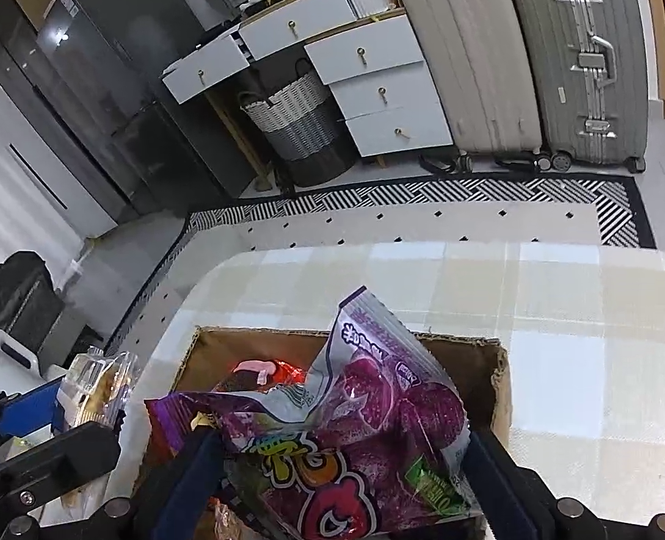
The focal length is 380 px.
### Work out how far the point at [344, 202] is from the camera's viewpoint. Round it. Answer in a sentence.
The distance between the lens and the point at [344, 202] is 137 centimeters.

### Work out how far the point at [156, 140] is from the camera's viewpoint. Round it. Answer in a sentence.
The distance between the lens and the point at [156, 140] is 165 centimeters.

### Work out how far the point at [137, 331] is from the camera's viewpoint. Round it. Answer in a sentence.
The distance between the lens and the point at [137, 331] is 149 centimeters.

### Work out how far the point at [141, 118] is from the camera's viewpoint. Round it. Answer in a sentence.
The distance between the lens and the point at [141, 118] is 154 centimeters.

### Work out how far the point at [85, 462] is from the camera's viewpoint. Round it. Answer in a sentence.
The distance between the lens and the point at [85, 462] is 10 centimeters.

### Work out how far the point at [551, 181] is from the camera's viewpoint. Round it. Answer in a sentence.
The distance between the lens and the point at [551, 181] is 98 centimeters.

